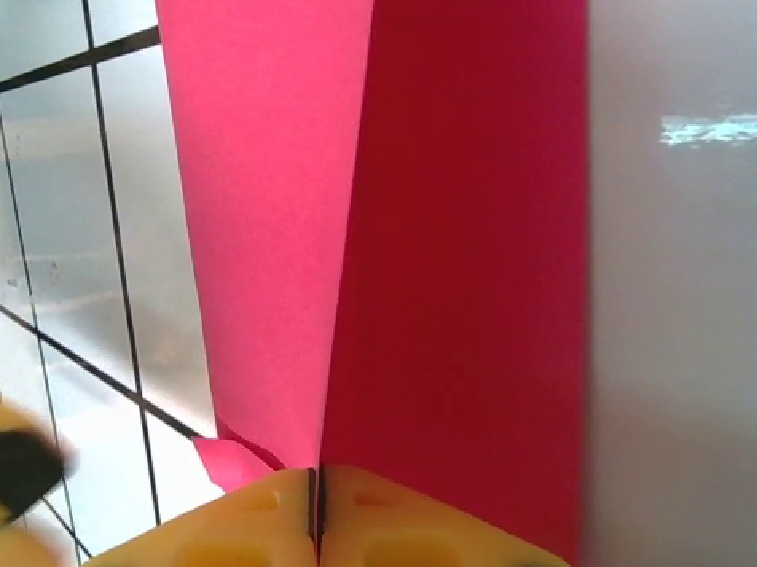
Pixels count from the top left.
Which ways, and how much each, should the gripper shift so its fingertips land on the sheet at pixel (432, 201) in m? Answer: It needs 0.015 m to the right, 0.043 m up and 0.013 m forward.
